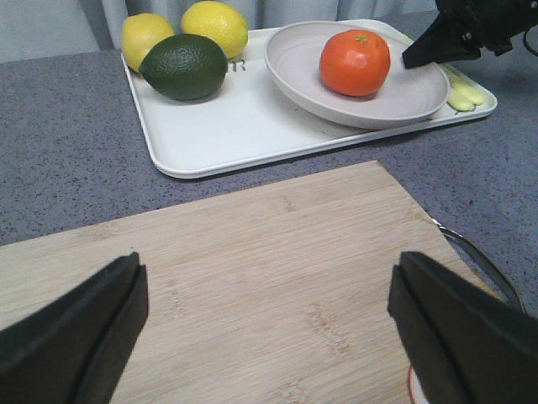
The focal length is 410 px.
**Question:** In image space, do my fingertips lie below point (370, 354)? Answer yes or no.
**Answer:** no

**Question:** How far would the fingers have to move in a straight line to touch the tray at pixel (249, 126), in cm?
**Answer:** 30.9 cm

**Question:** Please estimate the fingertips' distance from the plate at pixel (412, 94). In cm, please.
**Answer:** 40.5 cm

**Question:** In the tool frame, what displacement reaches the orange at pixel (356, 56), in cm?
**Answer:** right 9.1 cm, then up 4.6 cm, then forward 33.3 cm

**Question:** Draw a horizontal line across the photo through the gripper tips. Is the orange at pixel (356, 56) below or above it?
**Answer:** above

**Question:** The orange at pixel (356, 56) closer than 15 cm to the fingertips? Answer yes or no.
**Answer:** no

